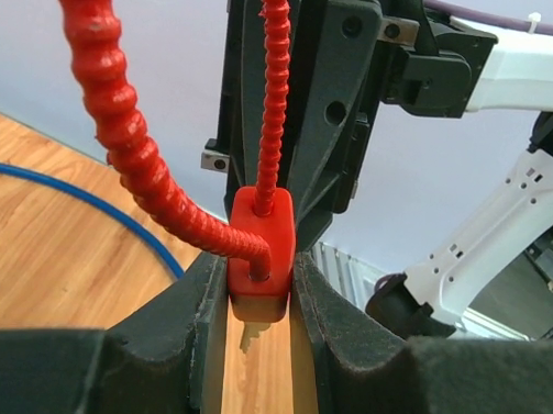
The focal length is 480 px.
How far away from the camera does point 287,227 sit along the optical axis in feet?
0.437

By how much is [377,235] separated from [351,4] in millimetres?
717

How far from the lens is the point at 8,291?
438mm

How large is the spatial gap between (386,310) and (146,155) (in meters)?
0.497

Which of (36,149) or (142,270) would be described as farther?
(36,149)

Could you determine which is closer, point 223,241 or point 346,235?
point 223,241

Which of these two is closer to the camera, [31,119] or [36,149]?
[36,149]

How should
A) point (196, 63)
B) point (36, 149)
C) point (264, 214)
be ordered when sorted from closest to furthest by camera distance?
1. point (264, 214)
2. point (36, 149)
3. point (196, 63)

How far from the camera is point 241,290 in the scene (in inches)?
4.88

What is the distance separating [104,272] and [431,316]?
35.5 centimetres

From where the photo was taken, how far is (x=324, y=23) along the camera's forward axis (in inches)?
7.02

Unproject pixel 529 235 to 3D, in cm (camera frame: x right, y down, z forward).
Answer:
(24.4, 2.8, 46.5)

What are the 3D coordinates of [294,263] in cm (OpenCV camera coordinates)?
(0.5, 1.5, 12.8)

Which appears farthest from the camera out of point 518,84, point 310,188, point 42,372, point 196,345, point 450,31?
point 518,84

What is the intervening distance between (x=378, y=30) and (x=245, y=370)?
1.381 feet

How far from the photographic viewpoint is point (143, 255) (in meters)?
0.583

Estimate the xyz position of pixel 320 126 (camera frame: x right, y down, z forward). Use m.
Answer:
(0.017, -0.031, 0.183)

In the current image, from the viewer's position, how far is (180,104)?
2.473ft

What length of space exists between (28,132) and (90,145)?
0.124 meters

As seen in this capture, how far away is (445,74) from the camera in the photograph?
27.8 centimetres

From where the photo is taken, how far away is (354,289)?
78.6cm

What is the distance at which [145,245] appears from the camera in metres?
0.601
